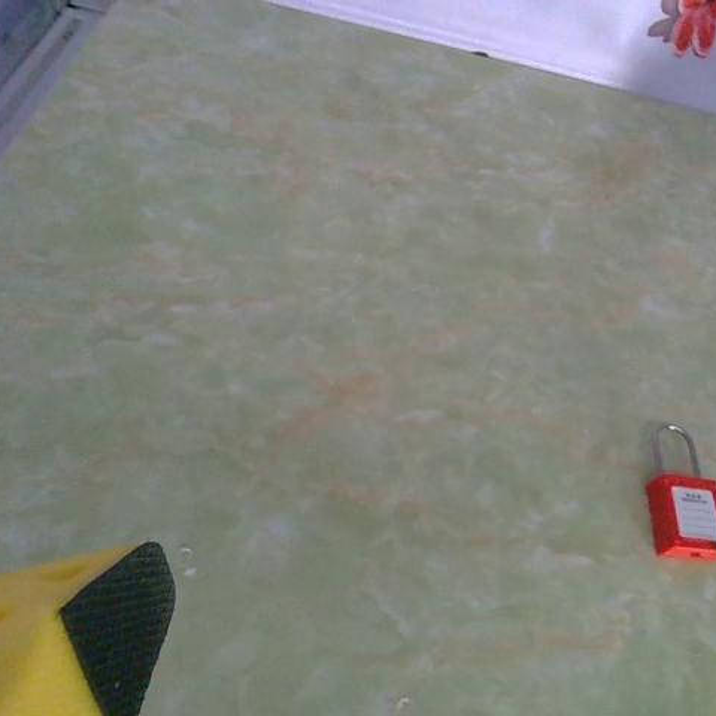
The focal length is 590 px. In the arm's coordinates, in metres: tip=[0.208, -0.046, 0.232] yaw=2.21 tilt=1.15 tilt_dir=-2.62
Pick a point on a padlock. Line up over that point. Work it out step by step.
Padlock: pixel (688, 515)
Where the gripper would land: (338, 691)
Error right in the image ≈ 0.190 m
Error up in the image ≈ 0.094 m
Image right, in the arm's axes = (cos(yaw), sin(yaw)) = (cos(2.21), sin(2.21)) = (-0.597, 0.803)
Image up, in the arm's axes = (-sin(yaw), cos(yaw)) = (-0.803, -0.597)
Move = error right × image right + error up × image up = 0.190 × (-0.597, 0.803) + 0.094 × (-0.803, -0.597) = (-0.189, 0.096) m
Goal = tip + move = (0.208, -0.046) + (-0.189, 0.096) = (0.019, 0.050) m
Distance to move = √((-0.189)² + 0.096²) = 0.212 m
Lined up already (within 0.02 m)? 0.212 ≥ 0.02, so no
